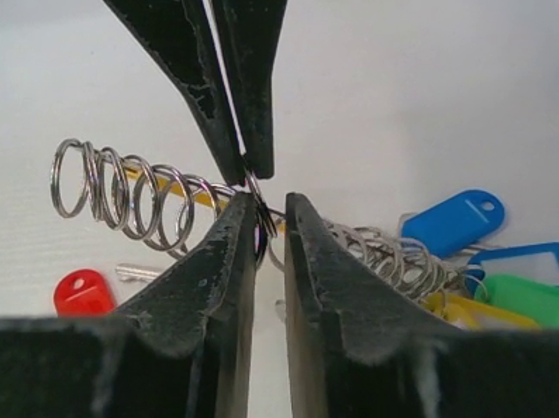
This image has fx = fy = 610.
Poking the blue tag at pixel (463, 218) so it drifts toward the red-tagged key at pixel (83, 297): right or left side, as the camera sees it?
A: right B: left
A

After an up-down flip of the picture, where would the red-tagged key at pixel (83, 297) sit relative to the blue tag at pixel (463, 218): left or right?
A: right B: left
B

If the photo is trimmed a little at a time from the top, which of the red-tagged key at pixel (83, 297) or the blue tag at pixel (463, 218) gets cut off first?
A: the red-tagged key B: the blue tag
B

